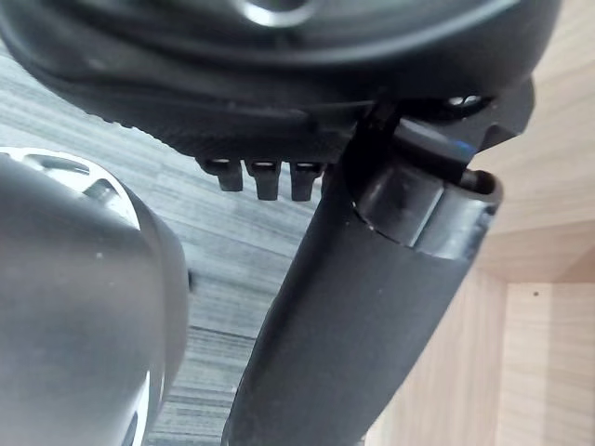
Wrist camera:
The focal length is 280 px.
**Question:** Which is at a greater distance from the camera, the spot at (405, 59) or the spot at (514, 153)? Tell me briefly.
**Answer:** The spot at (514, 153), by depth.

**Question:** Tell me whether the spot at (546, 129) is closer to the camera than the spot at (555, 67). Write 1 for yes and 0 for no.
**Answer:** 0

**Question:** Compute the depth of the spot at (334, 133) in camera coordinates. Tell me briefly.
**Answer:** 6.6 cm, roughly.

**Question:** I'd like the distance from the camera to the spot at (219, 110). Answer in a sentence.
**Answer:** Its depth is about 5.2 cm.

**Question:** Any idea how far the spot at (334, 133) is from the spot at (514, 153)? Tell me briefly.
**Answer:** Around 42.3 cm, point to point.

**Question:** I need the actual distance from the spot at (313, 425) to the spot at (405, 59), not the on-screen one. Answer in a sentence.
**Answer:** It's about 7.1 cm.

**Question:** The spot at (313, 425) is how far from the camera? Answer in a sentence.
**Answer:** The camera is 6.1 cm from the spot at (313, 425).

